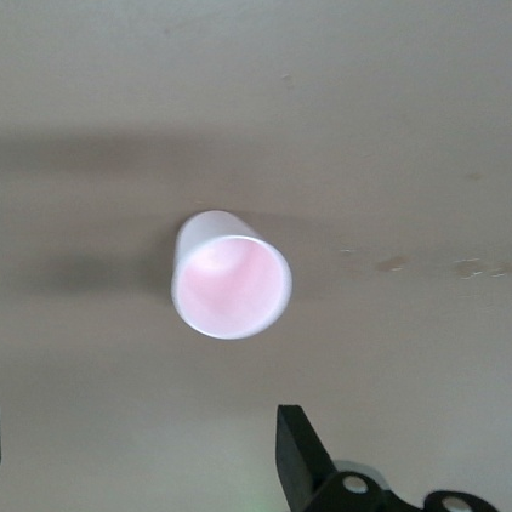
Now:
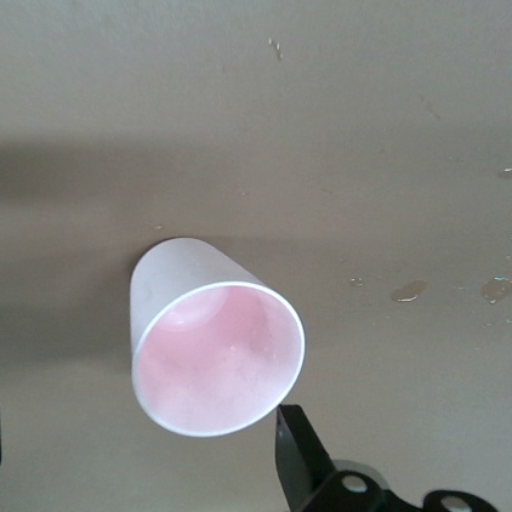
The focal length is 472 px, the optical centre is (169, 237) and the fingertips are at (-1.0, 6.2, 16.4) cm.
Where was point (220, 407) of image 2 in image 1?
[233, 322]
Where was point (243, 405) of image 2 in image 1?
[248, 322]
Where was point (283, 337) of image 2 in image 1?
[277, 279]
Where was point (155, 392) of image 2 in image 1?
[190, 308]
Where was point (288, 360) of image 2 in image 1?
[279, 295]
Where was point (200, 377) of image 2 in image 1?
[222, 305]
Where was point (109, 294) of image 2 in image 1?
[157, 250]
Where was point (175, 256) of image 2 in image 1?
[206, 221]
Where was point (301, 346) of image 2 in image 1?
[290, 286]
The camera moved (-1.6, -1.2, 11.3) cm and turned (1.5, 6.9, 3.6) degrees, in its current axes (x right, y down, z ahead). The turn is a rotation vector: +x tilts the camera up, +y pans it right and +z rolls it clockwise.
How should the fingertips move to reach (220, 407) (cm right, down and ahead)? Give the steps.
Same point in image 1: (233, 322)
Lens distortion: small
Without the rotation = (233, 322) rotated by (-1.5, -6.9, -3.6) degrees = (182, 332)
Disparity in y = 332 - 407 = -75 px
Pixels from centre = 332 - 237 = 95 px
Depth = (focal length · move down - pixels from centre · move ahead) / disparity = (472 · (-1.2) - 95 · 11.3) / (-75) = (-566.4 - 1073.5) / (-75) = -1639.9 / (-75) = 21.9 cm
Right of the camera = (x - centre x) · depth / focal length = (220 - 169) · 21.9 / 472 = 2.4 cm
Down from the camera = (y - centre y) · depth / focal length = (407 - 237) · 21.9 / 472 = 7.9 cm
Offset = (right, down, depth) - fingertips = (2.4, 7.9, 21.9) - (-1.0, 6.2, 16.4) = (3.4, 1.7, 5.5) cm
Would closing now pinch that exact spot? no
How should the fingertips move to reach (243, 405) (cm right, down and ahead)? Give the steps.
Same point in image 1: (248, 322)
Lens distortion: small
Without the rotation = (248, 322) rotated by (-1.5, -6.9, -3.6) degrees = (196, 330)
Disparity in y = 330 - 405 = -75 px
Pixels from centre = 330 - 237 = 93 px
Depth = (focal length · move down - pixels from centre · move ahead) / disparity = (472 · (-1.2) - 93 · 11.3) / (-75) = (-566.4 - 1050.9) / (-75) = -1617.3 / (-75) = 21.6 cm
Right of the camera = (x - centre x) · depth / focal length = (243 - 169) · 21.6 / 472 = 3.4 cm
Down from the camera = (y - centre y) · depth / focal length = (405 - 237) · 21.6 / 472 = 7.7 cm
Offset = (right, down, depth) - fingertips = (3.4, 7.7, 21.6) - (-1.0, 6.2, 16.4) = (4.4, 1.5, 5.2) cm
Would closing now pinch that exact spot? no
